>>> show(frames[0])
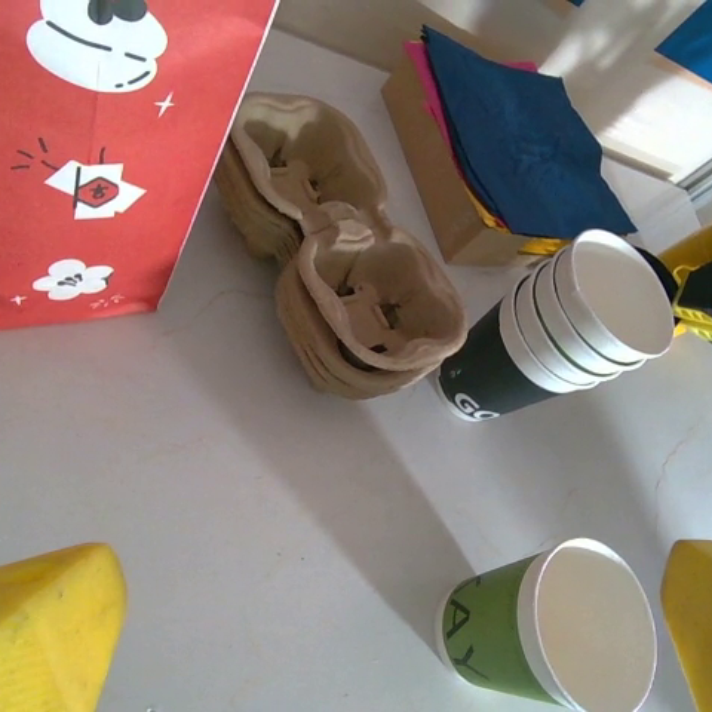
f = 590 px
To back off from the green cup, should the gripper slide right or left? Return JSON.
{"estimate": "left"}
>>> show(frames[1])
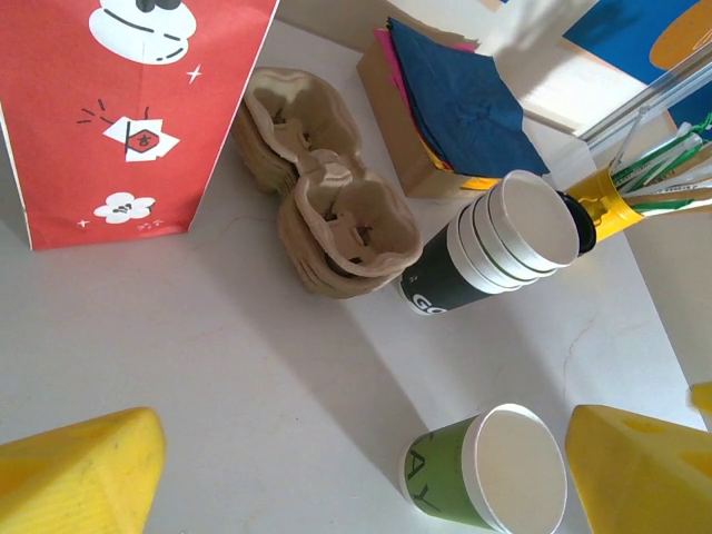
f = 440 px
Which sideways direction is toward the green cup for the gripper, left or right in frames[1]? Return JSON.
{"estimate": "right"}
